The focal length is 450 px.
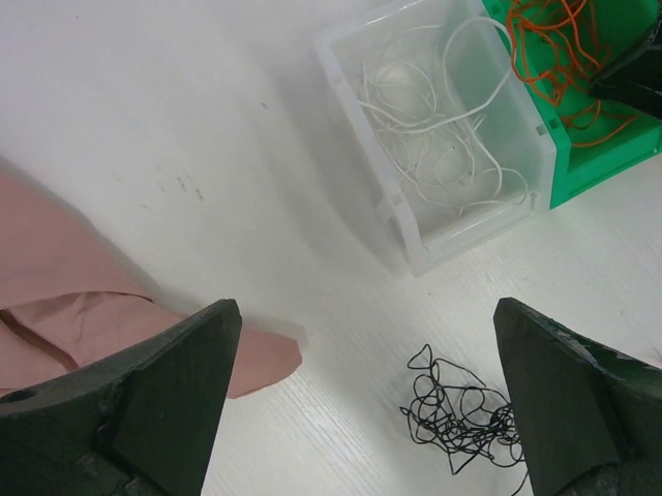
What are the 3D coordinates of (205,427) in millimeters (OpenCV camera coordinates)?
(-33, 47, 120)

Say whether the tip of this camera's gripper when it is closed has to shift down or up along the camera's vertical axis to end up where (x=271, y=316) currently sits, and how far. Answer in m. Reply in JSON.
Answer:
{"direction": "down", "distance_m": 0.036}

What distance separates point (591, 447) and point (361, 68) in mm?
315

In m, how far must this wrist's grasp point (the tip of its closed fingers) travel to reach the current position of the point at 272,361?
0.189

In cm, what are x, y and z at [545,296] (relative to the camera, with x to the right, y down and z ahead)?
(18.3, 4.1, 36.4)

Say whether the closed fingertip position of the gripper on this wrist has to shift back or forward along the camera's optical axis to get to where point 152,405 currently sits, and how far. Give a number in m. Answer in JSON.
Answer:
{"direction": "back", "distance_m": 0.057}

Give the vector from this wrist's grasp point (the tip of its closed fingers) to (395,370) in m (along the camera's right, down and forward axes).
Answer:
(0.041, 0.081, 0.212)

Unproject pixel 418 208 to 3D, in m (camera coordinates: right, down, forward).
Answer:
(0.073, -0.033, 0.366)

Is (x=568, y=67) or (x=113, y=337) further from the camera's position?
(x=568, y=67)

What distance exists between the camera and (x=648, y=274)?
0.365 m

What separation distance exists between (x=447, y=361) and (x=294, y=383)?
0.412ft

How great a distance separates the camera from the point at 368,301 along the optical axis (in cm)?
36.4

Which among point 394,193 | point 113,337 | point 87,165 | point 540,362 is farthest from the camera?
point 87,165

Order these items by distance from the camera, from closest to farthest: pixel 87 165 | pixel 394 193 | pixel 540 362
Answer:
pixel 540 362
pixel 394 193
pixel 87 165

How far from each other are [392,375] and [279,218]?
158mm

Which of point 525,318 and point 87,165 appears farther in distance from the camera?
point 87,165

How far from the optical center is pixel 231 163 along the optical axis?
37.2cm

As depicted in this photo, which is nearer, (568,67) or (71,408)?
(71,408)

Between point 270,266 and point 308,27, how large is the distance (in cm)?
20.4

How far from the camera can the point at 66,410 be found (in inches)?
2.69

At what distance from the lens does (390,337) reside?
1.189 ft

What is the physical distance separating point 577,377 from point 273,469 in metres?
0.324

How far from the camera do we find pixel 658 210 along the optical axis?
369 mm

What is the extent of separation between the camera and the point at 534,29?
1.216 feet

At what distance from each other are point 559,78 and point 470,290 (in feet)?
0.663

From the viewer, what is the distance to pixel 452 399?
0.358 metres

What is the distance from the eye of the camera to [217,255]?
0.367 metres
